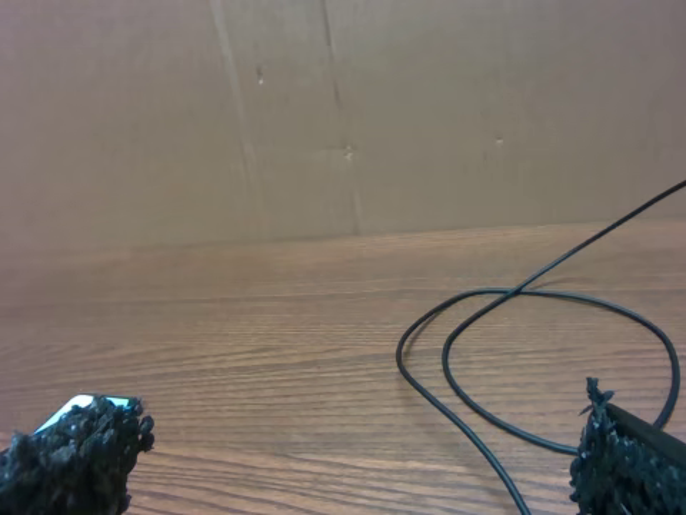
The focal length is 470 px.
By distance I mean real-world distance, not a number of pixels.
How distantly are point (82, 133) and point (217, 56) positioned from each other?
10.15 inches

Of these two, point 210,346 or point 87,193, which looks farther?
point 87,193

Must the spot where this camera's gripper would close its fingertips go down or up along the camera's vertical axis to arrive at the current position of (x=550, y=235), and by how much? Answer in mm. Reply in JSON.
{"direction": "up", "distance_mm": 62}

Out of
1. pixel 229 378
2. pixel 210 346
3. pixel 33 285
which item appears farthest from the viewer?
pixel 33 285

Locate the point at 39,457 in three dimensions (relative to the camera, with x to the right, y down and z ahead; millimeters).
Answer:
(-45, 29, 70)

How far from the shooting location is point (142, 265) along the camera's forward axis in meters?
0.695

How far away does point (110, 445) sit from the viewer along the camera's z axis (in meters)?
0.087

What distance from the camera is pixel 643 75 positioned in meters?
0.493

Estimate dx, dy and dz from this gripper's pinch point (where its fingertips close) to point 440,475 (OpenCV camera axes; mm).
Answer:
(58, 103, 194)

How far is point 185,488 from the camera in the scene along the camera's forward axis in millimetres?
317

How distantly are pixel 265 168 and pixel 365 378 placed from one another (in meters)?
0.371

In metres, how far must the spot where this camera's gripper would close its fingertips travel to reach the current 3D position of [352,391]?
0.288

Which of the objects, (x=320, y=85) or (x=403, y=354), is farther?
(x=320, y=85)

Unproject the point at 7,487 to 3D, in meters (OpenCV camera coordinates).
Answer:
(-0.045, 0.031, 0.064)

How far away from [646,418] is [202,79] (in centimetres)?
61.1

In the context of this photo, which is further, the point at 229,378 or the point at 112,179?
the point at 112,179

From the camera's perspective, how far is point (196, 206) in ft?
2.311

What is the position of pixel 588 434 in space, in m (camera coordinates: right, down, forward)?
(0.050, 0.036, 0.092)

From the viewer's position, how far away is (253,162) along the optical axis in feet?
2.140

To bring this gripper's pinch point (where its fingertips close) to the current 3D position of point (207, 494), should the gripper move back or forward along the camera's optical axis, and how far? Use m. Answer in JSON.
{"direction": "forward", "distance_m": 0.215}

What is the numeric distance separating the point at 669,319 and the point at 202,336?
1.431 feet

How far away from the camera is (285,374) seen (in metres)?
0.408

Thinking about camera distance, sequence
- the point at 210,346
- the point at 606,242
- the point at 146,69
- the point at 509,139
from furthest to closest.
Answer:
the point at 146,69
the point at 509,139
the point at 606,242
the point at 210,346

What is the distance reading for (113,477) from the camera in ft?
0.292

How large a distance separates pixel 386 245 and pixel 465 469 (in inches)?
14.10

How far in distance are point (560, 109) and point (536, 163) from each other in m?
0.067

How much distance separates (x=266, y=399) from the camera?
1.254ft
